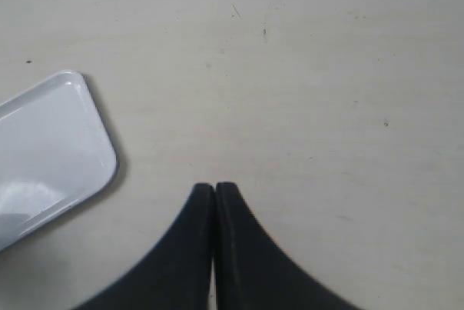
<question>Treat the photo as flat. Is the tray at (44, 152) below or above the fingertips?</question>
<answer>In the photo, the tray at (44, 152) is above the fingertips.</answer>
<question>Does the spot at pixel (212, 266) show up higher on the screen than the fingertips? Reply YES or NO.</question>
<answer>NO.</answer>
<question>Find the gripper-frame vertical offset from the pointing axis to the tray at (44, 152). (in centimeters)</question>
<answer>It's 13.5 centimeters down.</answer>
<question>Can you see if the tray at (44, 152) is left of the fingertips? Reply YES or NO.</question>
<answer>YES.</answer>
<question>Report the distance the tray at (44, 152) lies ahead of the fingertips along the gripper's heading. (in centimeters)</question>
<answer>That'd be 30.9 centimeters.</answer>
